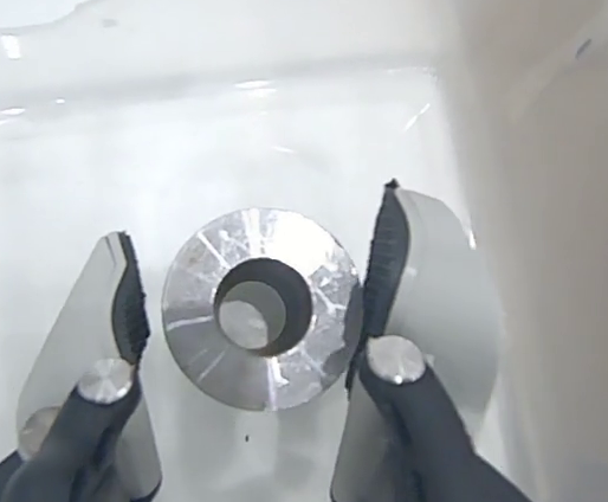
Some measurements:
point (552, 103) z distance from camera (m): 0.12
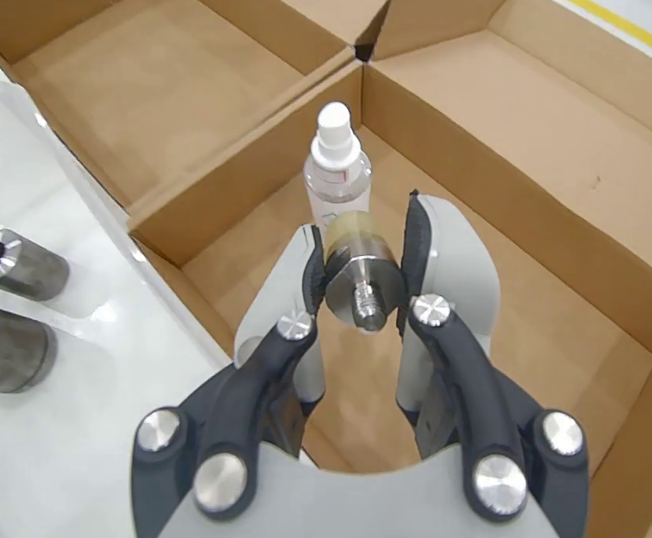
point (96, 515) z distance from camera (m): 0.25
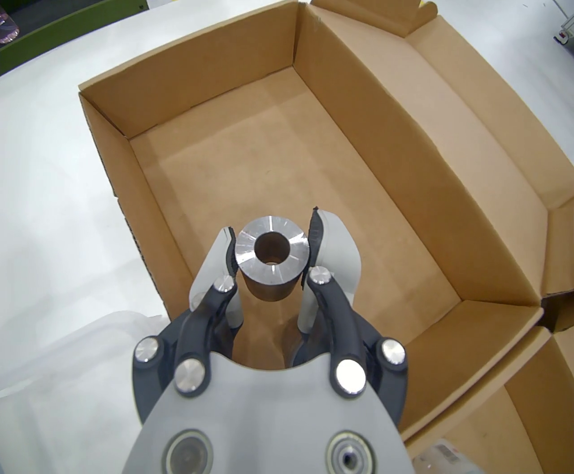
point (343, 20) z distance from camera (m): 0.20
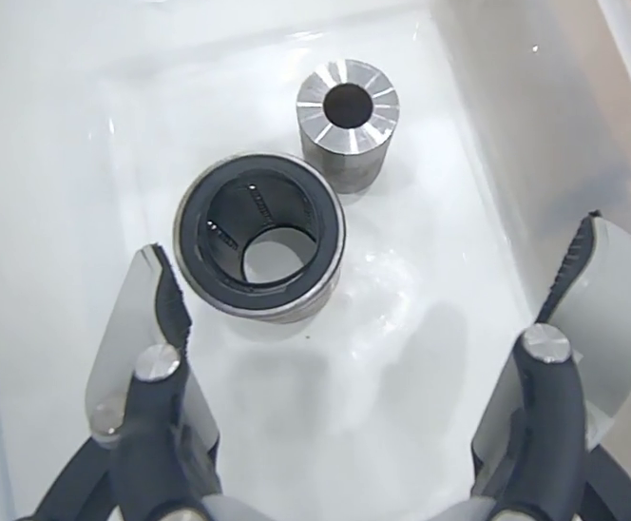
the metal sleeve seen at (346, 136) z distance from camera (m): 0.16
